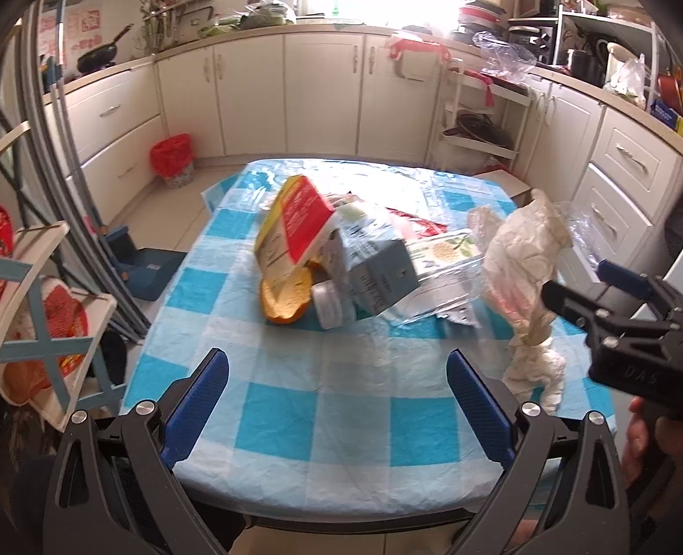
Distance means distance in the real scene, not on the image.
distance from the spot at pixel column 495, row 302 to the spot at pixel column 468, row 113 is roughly 47 inches
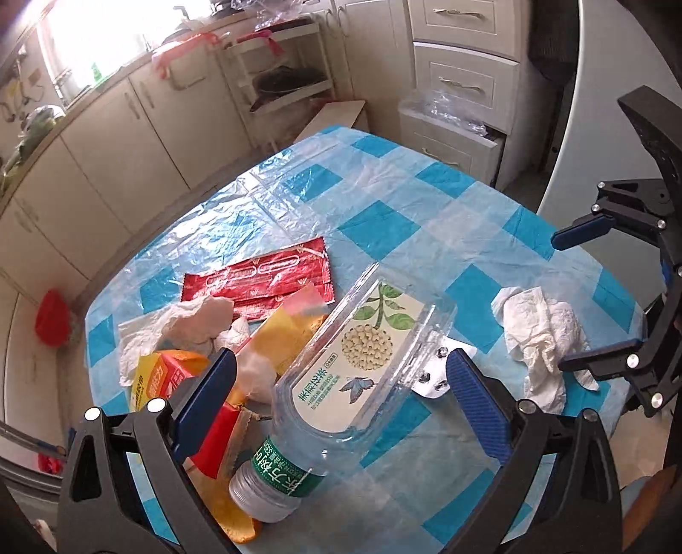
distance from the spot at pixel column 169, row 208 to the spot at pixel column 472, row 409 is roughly 53 inches
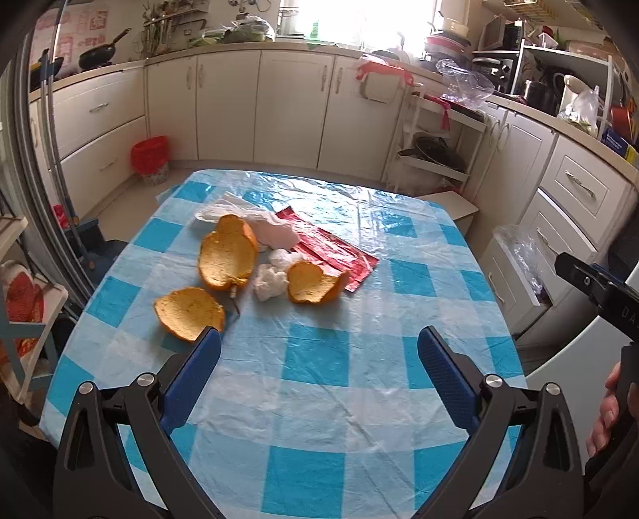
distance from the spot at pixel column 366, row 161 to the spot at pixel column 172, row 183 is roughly 44 inches
